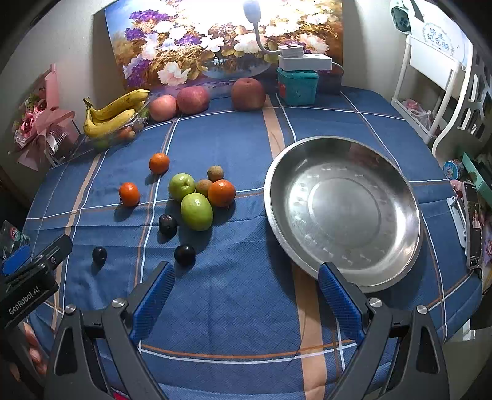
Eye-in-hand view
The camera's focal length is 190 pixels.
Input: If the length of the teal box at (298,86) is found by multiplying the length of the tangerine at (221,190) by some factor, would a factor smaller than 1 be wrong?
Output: Yes
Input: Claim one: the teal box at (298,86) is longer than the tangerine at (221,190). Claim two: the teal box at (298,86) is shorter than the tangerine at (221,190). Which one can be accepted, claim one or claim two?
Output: Claim one
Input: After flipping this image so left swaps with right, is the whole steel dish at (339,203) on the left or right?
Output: Left
